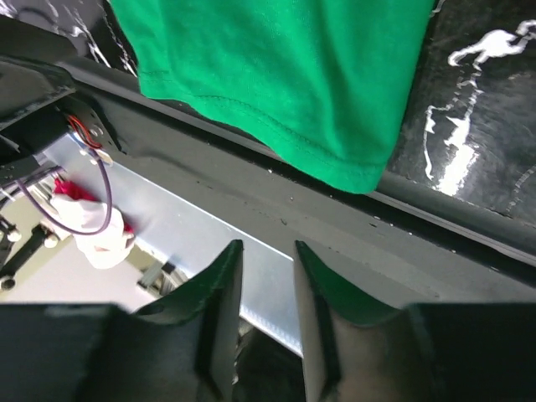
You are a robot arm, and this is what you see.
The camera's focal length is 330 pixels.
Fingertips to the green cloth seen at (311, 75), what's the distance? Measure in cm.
~8.0 cm

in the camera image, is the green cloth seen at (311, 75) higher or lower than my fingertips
higher

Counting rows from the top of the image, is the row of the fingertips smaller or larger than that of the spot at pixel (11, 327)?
smaller

